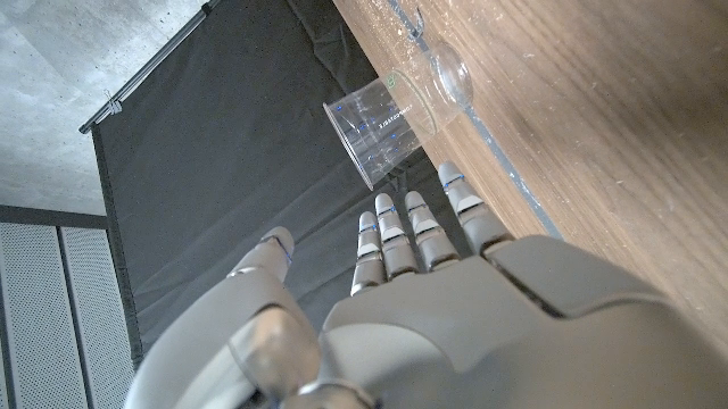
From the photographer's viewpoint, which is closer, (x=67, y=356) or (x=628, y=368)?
(x=628, y=368)

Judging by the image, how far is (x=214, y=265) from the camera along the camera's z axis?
62.7 centimetres

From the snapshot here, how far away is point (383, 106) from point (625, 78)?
0.151m

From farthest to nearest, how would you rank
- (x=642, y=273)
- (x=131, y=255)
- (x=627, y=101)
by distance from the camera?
(x=131, y=255)
(x=642, y=273)
(x=627, y=101)

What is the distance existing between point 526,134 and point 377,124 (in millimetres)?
116

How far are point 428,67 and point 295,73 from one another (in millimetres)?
540

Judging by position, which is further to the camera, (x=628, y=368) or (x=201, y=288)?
(x=201, y=288)

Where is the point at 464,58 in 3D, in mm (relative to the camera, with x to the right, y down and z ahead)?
(90, -119, 215)

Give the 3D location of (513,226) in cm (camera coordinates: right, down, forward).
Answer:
(18.2, 1.7, 29.7)

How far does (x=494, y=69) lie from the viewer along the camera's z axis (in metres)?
0.186

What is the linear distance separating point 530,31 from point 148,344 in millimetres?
893

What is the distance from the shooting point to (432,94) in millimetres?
226

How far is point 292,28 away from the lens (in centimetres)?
69.7

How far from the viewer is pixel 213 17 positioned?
0.803m

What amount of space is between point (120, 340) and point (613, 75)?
5.944ft

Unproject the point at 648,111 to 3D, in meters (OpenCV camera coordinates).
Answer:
(0.123, -0.039, 0.107)

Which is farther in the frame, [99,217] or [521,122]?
[99,217]

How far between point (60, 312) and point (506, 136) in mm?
1743

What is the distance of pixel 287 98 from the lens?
0.658 m

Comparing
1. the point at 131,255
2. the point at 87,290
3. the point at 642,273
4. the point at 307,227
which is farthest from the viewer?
the point at 87,290

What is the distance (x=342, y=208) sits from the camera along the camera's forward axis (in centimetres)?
55.9

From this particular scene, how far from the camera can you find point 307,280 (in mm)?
552

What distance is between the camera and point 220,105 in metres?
0.726
